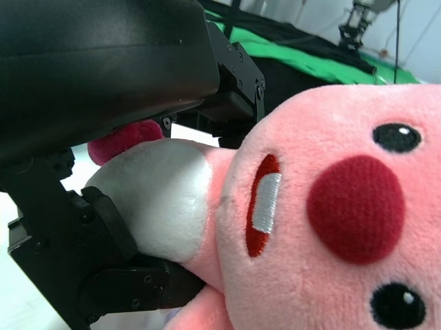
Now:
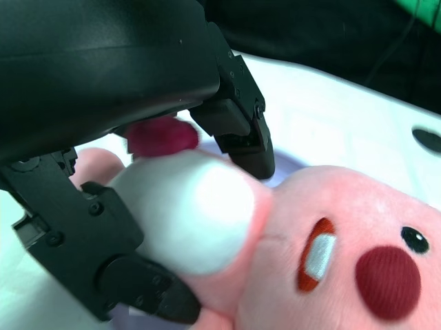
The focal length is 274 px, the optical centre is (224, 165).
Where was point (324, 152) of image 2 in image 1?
hidden
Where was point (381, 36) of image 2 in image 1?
hidden
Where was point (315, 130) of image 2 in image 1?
hidden
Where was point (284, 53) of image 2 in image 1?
hidden
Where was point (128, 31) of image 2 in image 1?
on the gripper
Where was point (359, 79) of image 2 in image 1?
hidden
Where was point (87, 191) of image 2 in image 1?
on the gripper
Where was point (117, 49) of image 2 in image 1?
on the gripper
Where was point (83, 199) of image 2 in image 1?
on the gripper
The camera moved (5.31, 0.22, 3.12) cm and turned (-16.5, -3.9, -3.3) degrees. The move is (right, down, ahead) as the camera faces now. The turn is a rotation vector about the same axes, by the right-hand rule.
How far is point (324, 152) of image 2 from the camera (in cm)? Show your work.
In image 1: hidden, so can't triangulate
Depth ≈ 33.3 cm
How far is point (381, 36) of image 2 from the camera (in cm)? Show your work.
In image 1: hidden, so can't triangulate
Depth ≈ 60.5 cm
